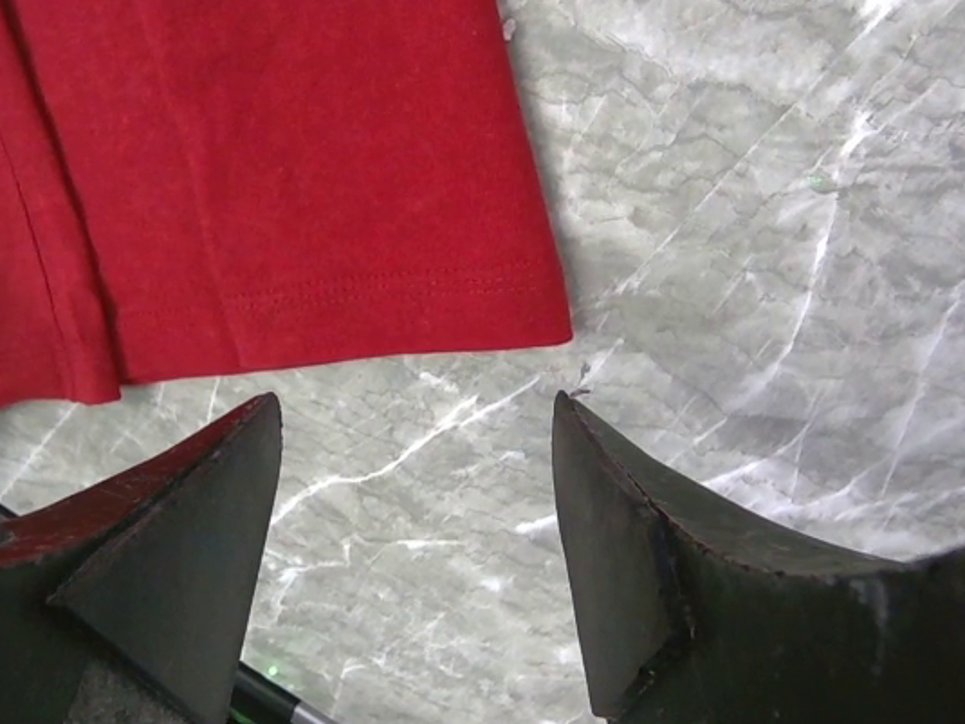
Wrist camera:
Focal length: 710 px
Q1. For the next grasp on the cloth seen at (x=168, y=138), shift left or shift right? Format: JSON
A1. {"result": "left"}

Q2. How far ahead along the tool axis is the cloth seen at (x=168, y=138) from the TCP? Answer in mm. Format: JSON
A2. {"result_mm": 114}

